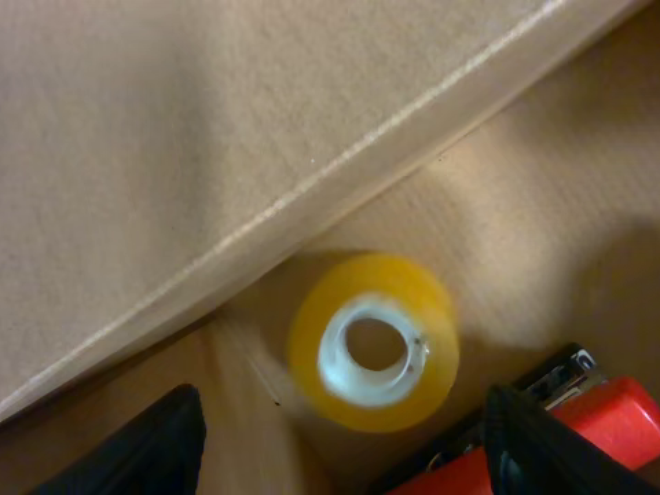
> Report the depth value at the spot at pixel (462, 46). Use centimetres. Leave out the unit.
5.4
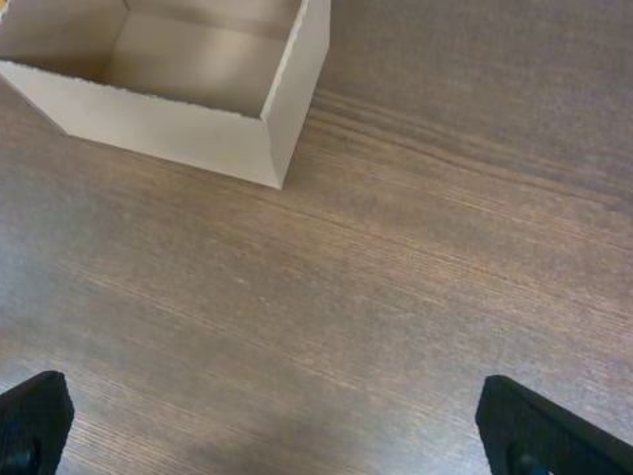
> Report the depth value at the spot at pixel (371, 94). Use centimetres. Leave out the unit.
34.9
